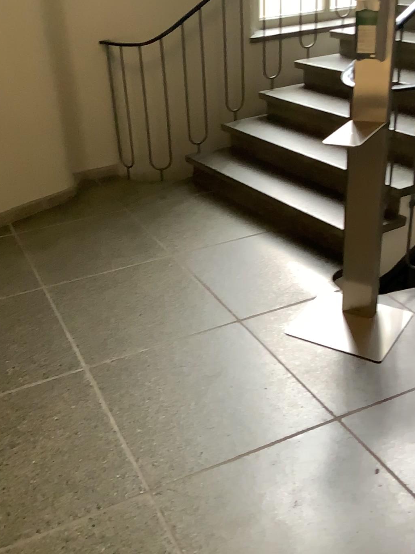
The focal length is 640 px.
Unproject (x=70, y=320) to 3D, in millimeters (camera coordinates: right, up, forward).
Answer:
(-600, -190, 2814)

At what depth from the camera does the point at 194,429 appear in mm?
2181

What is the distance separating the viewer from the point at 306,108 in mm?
4110

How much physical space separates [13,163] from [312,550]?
2.82 m

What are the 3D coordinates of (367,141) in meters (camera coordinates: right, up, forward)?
(0.59, 0.50, 2.36)

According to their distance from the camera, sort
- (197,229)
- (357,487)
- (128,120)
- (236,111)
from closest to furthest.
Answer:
(357,487), (197,229), (128,120), (236,111)

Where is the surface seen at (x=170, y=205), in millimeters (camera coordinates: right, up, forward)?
(-231, 445, 3974)

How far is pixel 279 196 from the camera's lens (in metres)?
3.52

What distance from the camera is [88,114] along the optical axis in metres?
4.22

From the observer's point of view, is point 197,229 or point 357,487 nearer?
point 357,487

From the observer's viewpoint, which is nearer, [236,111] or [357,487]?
[357,487]

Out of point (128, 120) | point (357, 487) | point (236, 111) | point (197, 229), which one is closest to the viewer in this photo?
point (357, 487)

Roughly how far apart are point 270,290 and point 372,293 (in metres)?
0.47

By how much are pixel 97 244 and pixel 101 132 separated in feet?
3.78

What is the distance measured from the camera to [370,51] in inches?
88.7

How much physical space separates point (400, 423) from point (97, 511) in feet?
3.30

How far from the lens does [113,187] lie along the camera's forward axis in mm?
4324

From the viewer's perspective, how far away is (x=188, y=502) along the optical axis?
1904 mm

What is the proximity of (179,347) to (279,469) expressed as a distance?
0.75m

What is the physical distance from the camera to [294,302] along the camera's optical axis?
2879 mm

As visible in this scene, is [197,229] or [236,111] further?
[236,111]

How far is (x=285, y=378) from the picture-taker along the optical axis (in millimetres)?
2402

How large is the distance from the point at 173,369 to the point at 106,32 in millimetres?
2568
